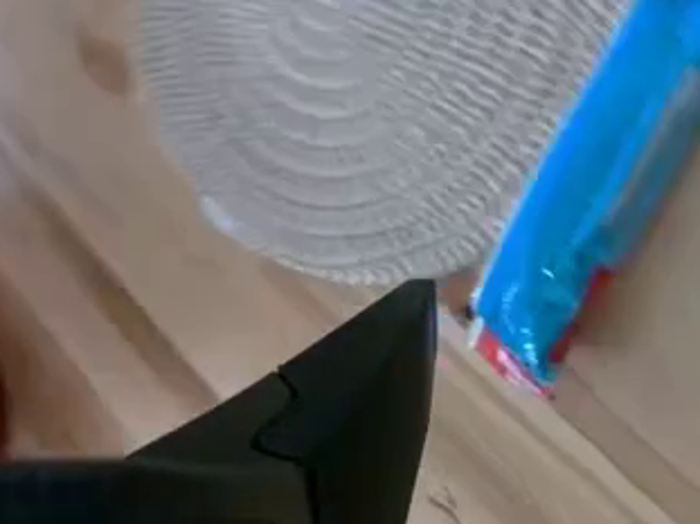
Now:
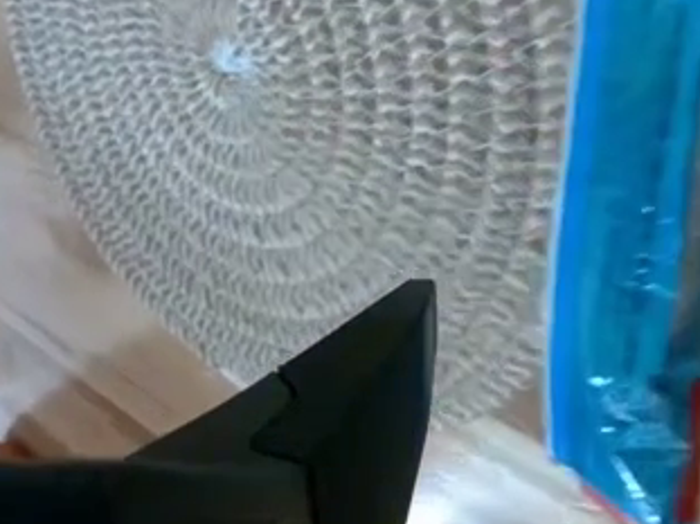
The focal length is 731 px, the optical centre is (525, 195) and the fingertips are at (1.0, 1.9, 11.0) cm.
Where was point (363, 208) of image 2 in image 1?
[400, 104]
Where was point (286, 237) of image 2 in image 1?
[326, 109]
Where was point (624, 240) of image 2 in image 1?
[579, 190]
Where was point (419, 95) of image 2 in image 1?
[482, 44]
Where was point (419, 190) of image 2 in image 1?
[451, 104]
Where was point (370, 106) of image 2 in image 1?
[442, 39]
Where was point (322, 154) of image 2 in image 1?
[387, 58]
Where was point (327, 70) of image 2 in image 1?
[422, 6]
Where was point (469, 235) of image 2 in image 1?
[475, 144]
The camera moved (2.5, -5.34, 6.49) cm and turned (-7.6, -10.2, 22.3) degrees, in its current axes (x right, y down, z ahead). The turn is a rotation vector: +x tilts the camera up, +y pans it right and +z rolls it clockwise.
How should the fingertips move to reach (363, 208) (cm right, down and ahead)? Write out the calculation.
In image 1: (400, 104)
Lens distortion: small
Without the rotation = (400, 104) rotated by (7.6, 10.2, -22.3) degrees = (483, 38)
Disparity in y = 38 - 208 = -170 px
Pixels from centre = 38 - 195 = -157 px
Depth = (focal length * move down - pixels from centre * move ahead) / disparity = (731 * (-5.34) - (-157) * 6.49) / (-170) = (-3903.54 - (-1018.93)) / (-170) = -2884.61 / (-170) = 17.0 cm
Right of the camera = (x - centre x) * depth / focal length = (363 - 525) * 17.0 / 731 = -3.8 cm
Down from the camera = (y - centre y) * depth / focal length = (208 - 195) * 17.0 / 731 = 0.3 cm
Offset = (right, down, depth) - fingertips = (-3.8, 0.3, 17.0) - (1.0, 1.9, 11.0) = (-4.8, -1.6, 6.0) cm
Between the fingers? no
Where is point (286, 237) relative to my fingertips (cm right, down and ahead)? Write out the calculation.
In image 1: (326, 109)
Lens distortion: small
Without the rotation = (326, 109) rotated by (7.6, 10.2, -22.3) degrees = (420, 72)
Disparity in y = 72 - 237 = -165 px
Pixels from centre = 72 - 195 = -123 px
Depth = (focal length * move down - pixels from centre * move ahead) / disparity = (731 * (-5.34) - (-123) * 6.49) / (-165) = (-3903.54 - (-798.27)) / (-165) = -3105.27 / (-165) = 18.8 cm
Right of the camera = (x - centre x) * depth / focal length = (286 - 525) * 18.8 / 731 = -6.1 cm
Down from the camera = (y - centre y) * depth / focal length = (237 - 195) * 18.8 / 731 = 1.1 cm
Offset = (right, down, depth) - fingertips = (-6.1, 1.1, 18.8) - (1.0, 1.9, 11.0) = (-7.1, -0.8, 7.8) cm
Between the fingers? no
